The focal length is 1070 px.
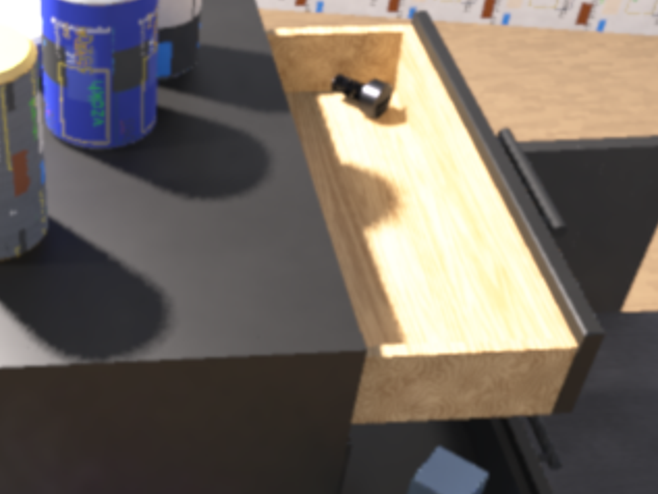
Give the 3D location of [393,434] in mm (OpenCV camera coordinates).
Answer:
(57, 170, 990)

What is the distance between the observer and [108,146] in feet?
2.261

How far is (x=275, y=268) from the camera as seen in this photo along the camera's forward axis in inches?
24.56

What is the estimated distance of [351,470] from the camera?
951mm

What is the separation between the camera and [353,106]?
92.3 cm

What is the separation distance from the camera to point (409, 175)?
85.5 centimetres

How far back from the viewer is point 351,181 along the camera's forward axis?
0.841 metres

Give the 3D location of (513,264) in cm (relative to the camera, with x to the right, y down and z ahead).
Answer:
(11.5, 1.2, 71.1)

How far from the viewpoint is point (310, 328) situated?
0.589m

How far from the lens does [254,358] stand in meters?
0.569

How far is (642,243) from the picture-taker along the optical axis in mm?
1377

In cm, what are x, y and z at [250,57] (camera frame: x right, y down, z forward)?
(-5.9, -14.0, 80.4)
